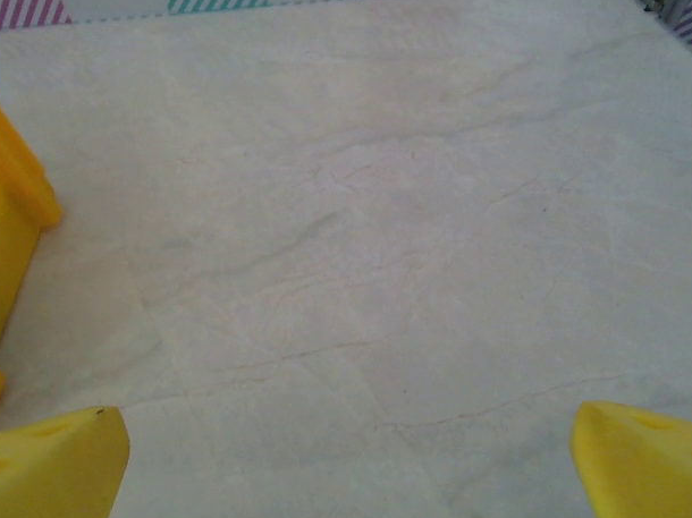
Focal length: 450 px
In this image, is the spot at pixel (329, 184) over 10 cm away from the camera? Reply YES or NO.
YES
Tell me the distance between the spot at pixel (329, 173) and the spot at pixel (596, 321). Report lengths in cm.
approx. 13.9 cm
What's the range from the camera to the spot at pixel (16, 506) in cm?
approx. 6.3 cm
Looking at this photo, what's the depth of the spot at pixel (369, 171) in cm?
approx. 23.2 cm
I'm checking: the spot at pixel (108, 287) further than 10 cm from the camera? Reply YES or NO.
YES
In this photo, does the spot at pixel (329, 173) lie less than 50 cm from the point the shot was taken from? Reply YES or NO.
YES
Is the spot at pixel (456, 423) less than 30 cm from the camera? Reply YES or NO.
YES
